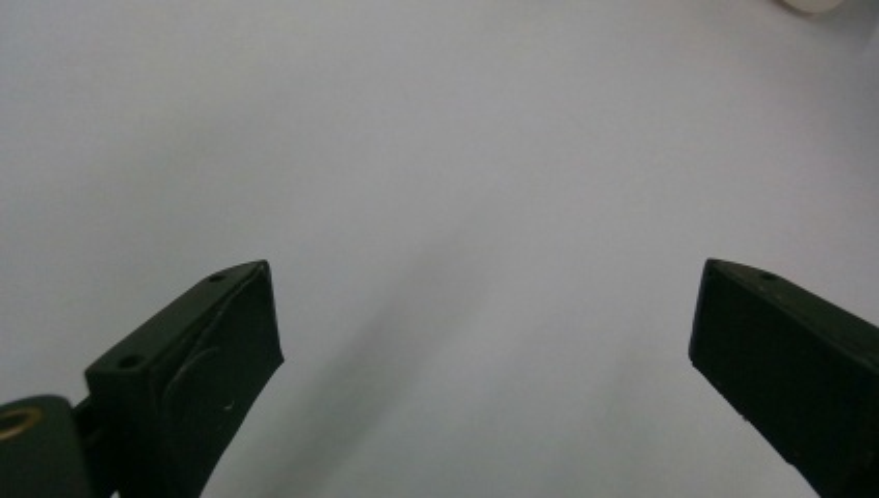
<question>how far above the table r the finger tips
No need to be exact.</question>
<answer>5 cm</answer>
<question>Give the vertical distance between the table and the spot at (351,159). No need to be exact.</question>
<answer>0 cm</answer>
